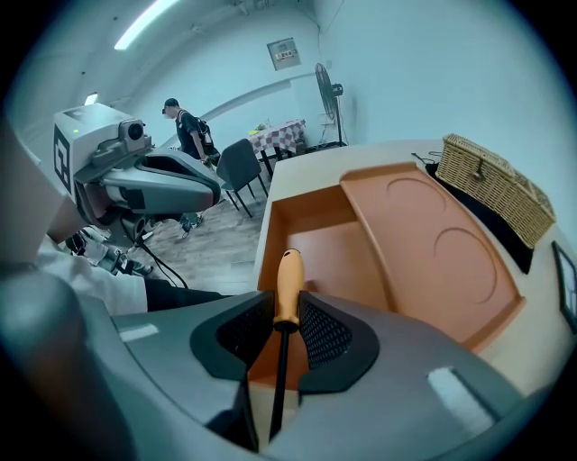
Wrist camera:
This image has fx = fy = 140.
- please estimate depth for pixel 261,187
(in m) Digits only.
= 2.038
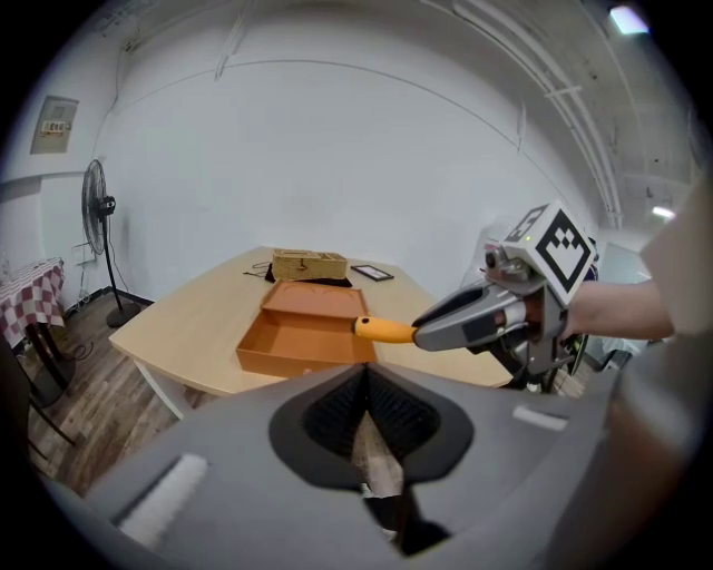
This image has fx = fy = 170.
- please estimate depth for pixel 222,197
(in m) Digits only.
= 0.881
